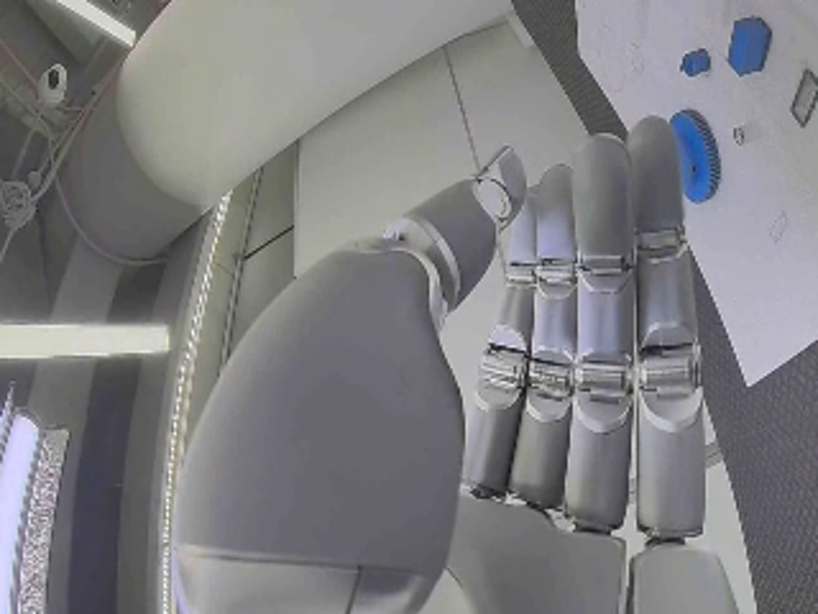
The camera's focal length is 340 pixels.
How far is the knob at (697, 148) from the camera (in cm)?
20.4
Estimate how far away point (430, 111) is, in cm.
144.8
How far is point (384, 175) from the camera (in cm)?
140.6
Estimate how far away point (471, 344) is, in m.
1.018
